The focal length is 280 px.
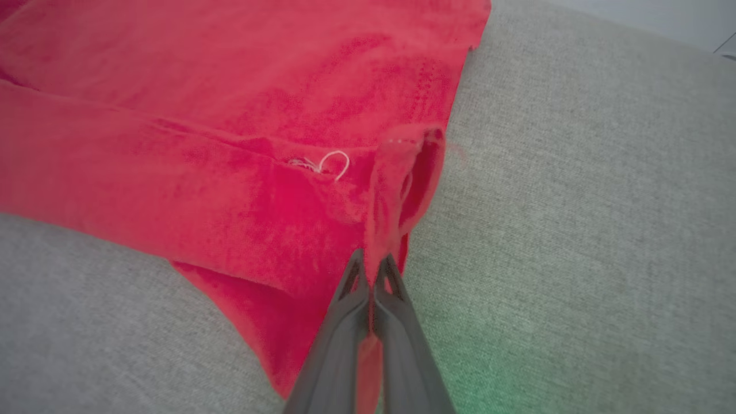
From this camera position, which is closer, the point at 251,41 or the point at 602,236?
the point at 602,236

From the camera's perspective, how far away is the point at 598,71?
0.546ft

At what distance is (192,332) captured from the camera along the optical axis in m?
0.112

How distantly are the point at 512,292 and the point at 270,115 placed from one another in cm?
13.5

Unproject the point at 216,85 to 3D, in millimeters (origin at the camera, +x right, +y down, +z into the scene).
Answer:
(-80, -75, 148)

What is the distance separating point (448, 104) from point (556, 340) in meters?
0.112

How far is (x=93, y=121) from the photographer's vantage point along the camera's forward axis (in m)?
0.139

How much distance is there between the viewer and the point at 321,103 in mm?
139

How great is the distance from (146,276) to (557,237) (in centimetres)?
17.8

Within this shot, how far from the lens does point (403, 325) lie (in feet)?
0.225

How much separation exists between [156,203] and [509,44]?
21.5 cm

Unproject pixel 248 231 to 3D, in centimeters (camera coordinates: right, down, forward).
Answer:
(-5.0, 0.1, 11.9)

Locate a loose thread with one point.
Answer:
(349,161)

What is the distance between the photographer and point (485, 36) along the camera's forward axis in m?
0.177

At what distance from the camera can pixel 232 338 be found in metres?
0.111

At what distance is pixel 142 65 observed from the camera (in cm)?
15.5

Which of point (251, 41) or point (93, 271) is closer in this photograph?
point (93, 271)
